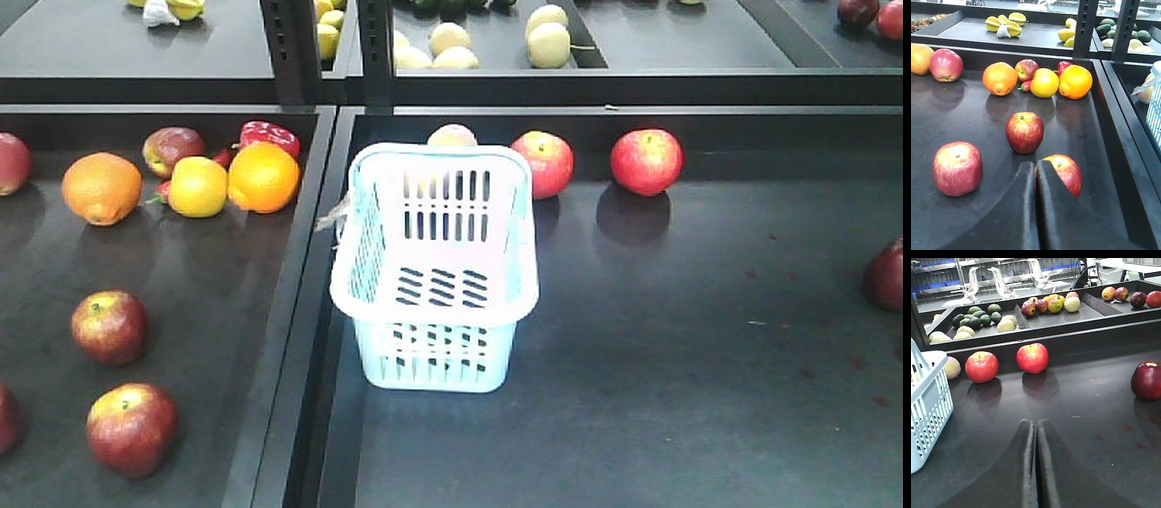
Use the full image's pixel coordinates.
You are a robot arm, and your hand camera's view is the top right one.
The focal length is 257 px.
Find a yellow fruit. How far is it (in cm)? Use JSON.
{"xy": [1045, 82], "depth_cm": 69.6}
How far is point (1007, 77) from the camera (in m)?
0.701
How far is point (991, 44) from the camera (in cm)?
95.7
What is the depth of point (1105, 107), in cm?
60.0
